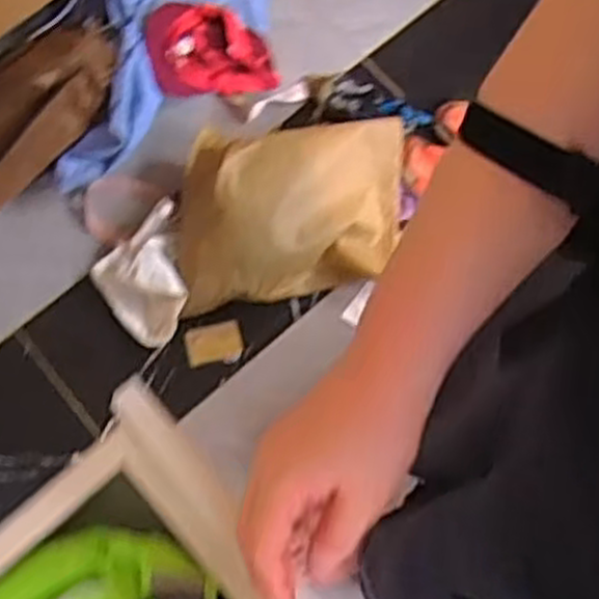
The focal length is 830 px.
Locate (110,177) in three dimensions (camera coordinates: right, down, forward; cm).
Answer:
(-33.0, -21.5, 140.9)

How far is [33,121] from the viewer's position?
141.0 cm

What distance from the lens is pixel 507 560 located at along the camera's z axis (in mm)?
548

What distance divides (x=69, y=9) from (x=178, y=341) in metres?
0.636

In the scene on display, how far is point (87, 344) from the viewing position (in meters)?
1.364

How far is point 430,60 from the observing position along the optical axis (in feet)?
5.242

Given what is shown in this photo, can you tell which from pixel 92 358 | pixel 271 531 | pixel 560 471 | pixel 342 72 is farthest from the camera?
pixel 342 72

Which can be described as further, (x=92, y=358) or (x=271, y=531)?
(x=92, y=358)

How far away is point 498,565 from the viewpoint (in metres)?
0.560

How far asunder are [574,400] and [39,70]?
1.142m

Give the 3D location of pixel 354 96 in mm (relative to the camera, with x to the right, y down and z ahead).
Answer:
(100, -381, 1544)

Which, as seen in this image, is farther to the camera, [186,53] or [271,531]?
[186,53]

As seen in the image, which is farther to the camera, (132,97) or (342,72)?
(342,72)

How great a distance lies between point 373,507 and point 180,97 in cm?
119.9

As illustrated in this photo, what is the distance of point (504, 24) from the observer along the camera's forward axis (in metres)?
1.615

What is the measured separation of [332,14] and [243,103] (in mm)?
281

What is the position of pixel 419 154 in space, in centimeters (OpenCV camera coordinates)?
(21.3, -26.6, 152.6)

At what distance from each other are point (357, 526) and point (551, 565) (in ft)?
0.449

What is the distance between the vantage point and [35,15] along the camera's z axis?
1.428 m

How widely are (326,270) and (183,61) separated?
0.467 metres

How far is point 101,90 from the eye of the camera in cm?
134.6

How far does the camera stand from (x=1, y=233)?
1.379 meters

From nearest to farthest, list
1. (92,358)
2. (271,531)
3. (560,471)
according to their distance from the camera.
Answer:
1. (271,531)
2. (560,471)
3. (92,358)
